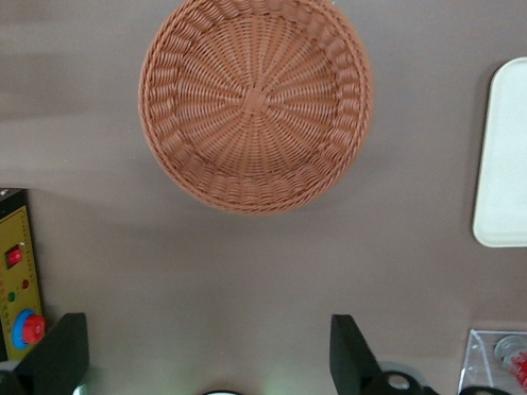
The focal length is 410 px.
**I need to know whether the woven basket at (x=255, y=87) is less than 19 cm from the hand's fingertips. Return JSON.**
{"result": false}

